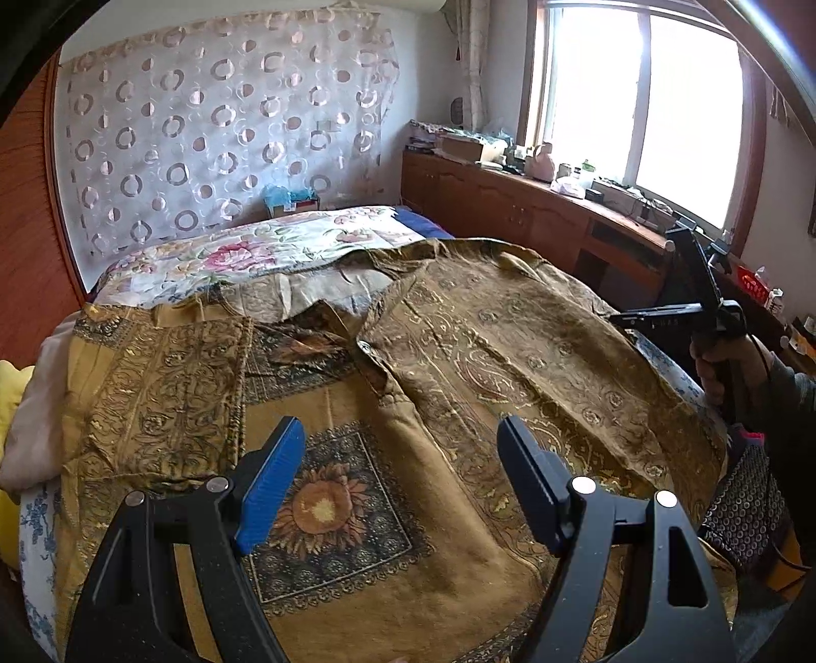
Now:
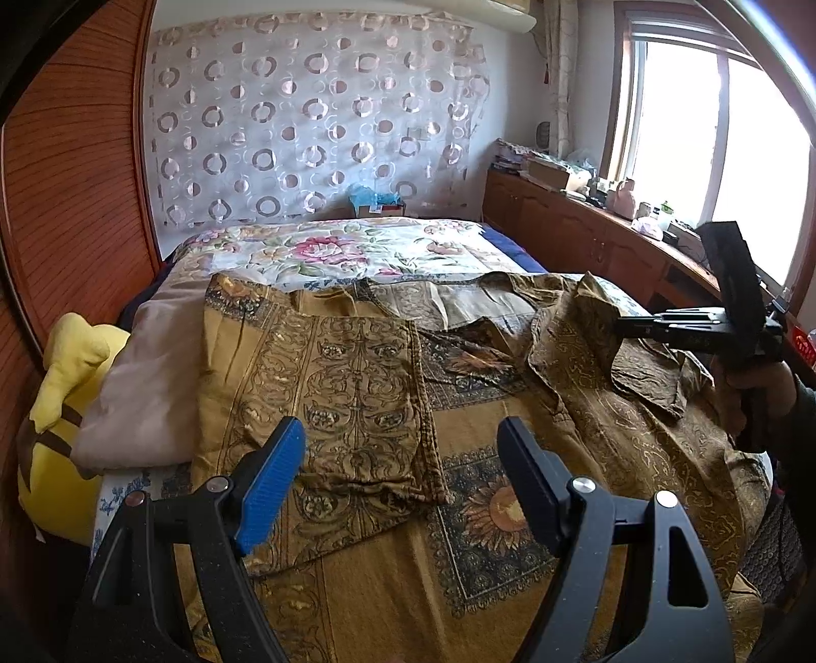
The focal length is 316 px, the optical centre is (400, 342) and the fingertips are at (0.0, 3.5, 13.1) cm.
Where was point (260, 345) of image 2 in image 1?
[112, 363]
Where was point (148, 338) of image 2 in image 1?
[41, 372]
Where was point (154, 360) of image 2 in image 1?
[44, 391]
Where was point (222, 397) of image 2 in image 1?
[76, 413]
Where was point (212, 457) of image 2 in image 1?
[71, 465]
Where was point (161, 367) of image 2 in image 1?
[47, 396]
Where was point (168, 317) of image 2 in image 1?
[54, 351]
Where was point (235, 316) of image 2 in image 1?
[95, 339]
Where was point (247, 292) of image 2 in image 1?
[109, 316]
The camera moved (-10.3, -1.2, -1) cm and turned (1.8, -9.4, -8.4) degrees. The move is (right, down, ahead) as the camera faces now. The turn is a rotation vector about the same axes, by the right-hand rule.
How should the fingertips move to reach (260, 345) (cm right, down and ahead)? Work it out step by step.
Match in image 1: (112, 363)
Lens distortion: too large to triangulate
Depth by eye ≈ 23.1 cm
Right of the camera ≈ -10.9 cm
Down from the camera ≈ 0.2 cm
Offset = (right, down, depth) − fingertips = (-10.9, 0.2, 23.1) − (0.0, 3.5, 13.1) = (-10.9, -3.3, 10.0) cm
Between the fingers? no
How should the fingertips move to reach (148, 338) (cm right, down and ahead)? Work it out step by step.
Match in image 1: (41, 372)
Lens distortion: too large to triangulate
Depth by eye ≈ 21.5 cm
Right of the camera ≈ -22.5 cm
Down from the camera ≈ -0.4 cm
Offset = (right, down, depth) − fingertips = (-22.5, -0.4, 21.5) − (0.0, 3.5, 13.1) = (-22.5, -3.9, 8.4) cm
Between the fingers? no
